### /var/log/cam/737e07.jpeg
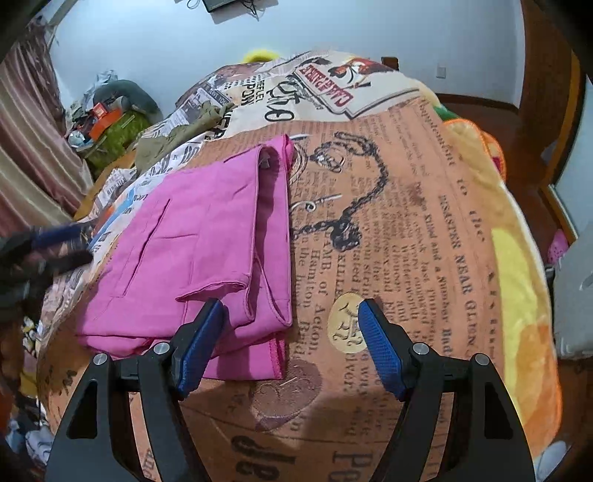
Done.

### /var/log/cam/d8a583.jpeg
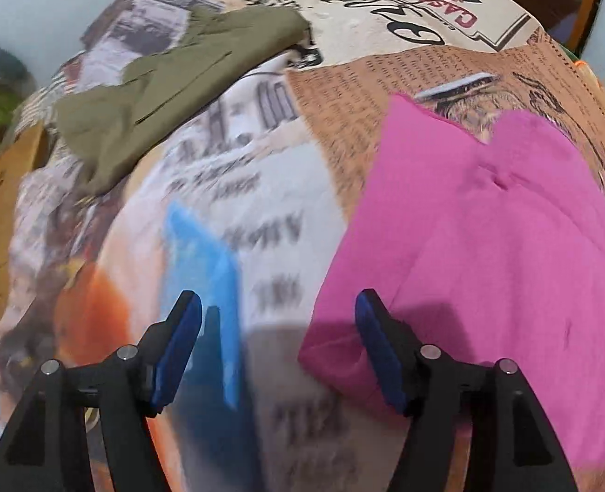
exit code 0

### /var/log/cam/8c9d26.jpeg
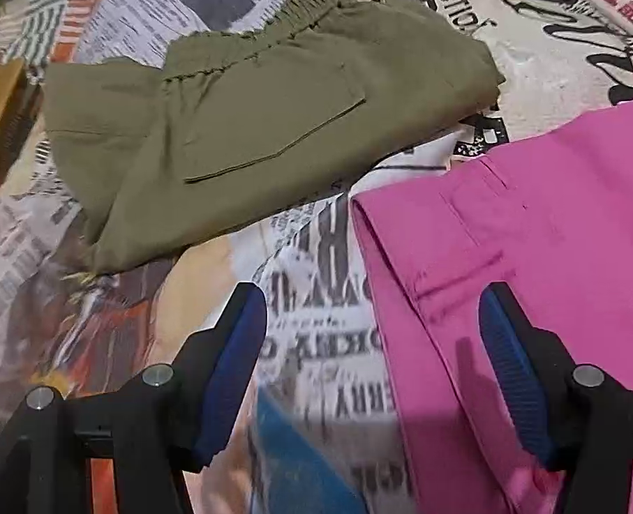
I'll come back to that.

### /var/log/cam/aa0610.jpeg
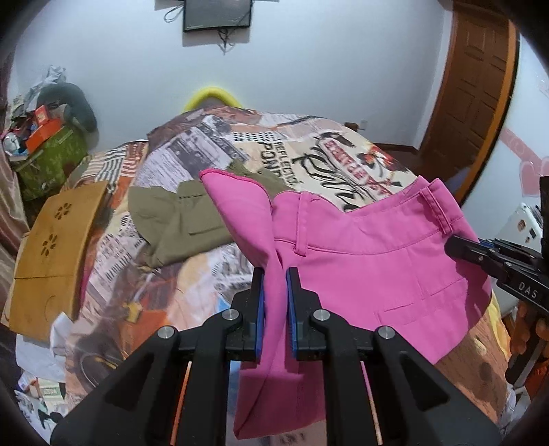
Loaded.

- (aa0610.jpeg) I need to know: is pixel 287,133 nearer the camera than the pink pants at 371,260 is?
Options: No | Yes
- No
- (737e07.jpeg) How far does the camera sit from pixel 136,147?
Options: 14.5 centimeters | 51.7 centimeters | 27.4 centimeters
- 51.7 centimeters
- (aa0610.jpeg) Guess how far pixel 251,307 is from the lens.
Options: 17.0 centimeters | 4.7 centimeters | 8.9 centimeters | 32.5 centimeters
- 8.9 centimeters
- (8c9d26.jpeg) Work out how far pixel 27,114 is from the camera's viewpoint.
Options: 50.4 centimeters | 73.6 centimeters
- 50.4 centimeters
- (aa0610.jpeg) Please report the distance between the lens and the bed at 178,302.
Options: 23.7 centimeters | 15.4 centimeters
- 23.7 centimeters
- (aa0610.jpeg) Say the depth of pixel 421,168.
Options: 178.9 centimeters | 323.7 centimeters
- 178.9 centimeters
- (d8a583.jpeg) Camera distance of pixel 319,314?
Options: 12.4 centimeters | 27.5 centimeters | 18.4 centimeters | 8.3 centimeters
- 12.4 centimeters
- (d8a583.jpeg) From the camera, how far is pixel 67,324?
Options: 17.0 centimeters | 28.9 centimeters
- 17.0 centimeters
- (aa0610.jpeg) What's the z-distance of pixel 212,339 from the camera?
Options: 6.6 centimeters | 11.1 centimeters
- 6.6 centimeters
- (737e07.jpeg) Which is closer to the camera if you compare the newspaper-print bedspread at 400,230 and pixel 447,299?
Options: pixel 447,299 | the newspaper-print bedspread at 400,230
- pixel 447,299
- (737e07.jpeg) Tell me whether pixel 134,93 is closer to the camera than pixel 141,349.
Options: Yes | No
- No
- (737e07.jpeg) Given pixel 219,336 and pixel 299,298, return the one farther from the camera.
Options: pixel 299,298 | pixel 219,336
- pixel 299,298
